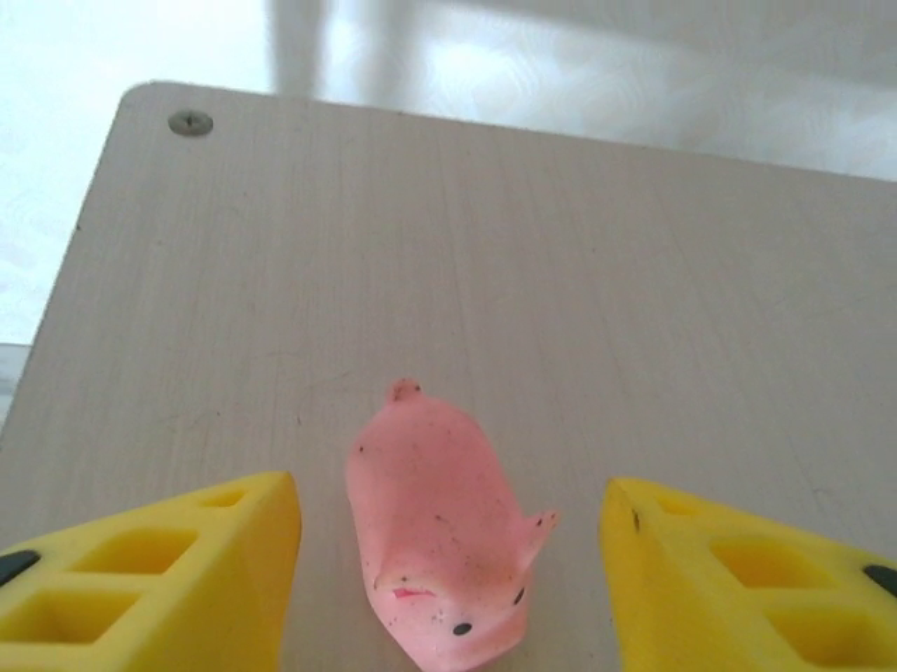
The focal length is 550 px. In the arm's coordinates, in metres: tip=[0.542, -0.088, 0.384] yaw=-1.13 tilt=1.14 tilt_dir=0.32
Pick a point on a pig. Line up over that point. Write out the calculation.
Pig: at (443, 553)
Where the gripper would land: (452, 504)
Error right in the image ≈ -0.002 m
Error up in the image ≈ -0.009 m
Image right, in the arm's axes = (cos(yaw), sin(yaw)) = (cos(-1.13), sin(-1.13)) = (0.427, -0.904)
Image up, in the arm's axes = (-sin(yaw), cos(yaw)) = (0.904, 0.427)
Move = error right · image right + error up · image up = -0.002 · (0.427, -0.904) + (-0.009) · (0.904, 0.427) = (-0.009, -0.002) m
New position = tip + move = (0.542, -0.088) + (-0.009, -0.002) = (0.533, -0.090) m
Distance to move = √((-0.009)² + (-0.002)²) = 0.009 m
Lined up before moving (within 0.02 m)? 0.009 < 0.02, so yes
